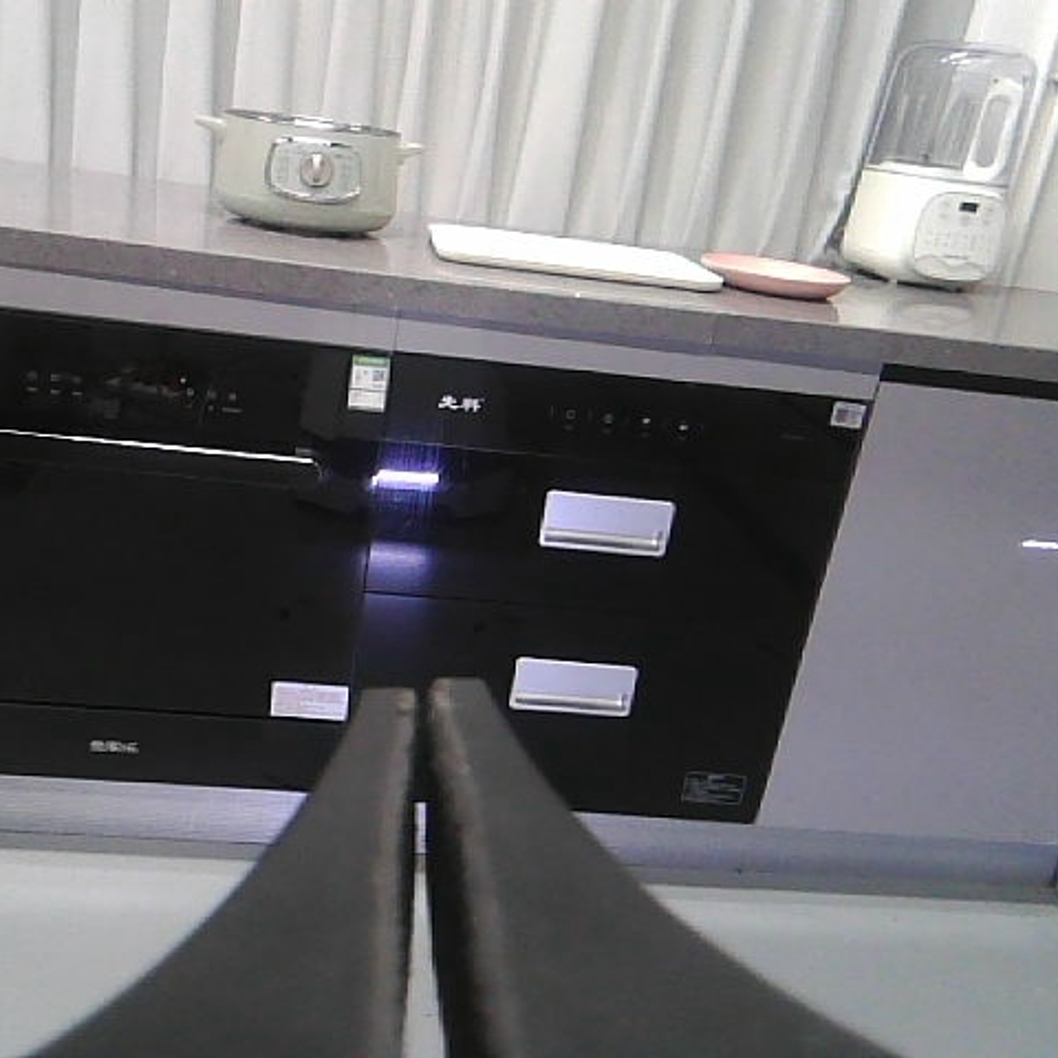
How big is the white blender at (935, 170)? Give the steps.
Physical size: about 35.6 cm
Opposite edges: (914, 281), (960, 45)
Size in the image = sqrt((960 - 914)^2 + (281 - 45)^2) = 240 px
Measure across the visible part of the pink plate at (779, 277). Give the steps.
Physical size: about 17.5 cm
Opposite edges: (705, 265), (842, 288)
Size in the image = sqrt((842 - 705)^2 + (288 - 265)^2) = 139 px
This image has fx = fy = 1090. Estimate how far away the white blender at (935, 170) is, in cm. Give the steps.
Depth = focal length * physical size / size in the image = 1090 * 35.6 / 240 = 161.7 cm
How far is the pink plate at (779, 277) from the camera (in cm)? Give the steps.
Depth = focal length * physical size / size in the image = 1090 * 17.5 / 139 = 137.2 cm
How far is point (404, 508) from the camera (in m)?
1.325
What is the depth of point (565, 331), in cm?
125.7
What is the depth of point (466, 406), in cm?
128.5
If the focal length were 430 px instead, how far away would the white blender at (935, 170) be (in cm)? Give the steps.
Depth = focal length * physical size / size in the image = 430 * 35.6 / 240 = 63.8 cm
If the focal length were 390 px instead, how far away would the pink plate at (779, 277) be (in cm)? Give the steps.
Depth = focal length * physical size / size in the image = 390 * 17.5 / 139 = 49.1 cm
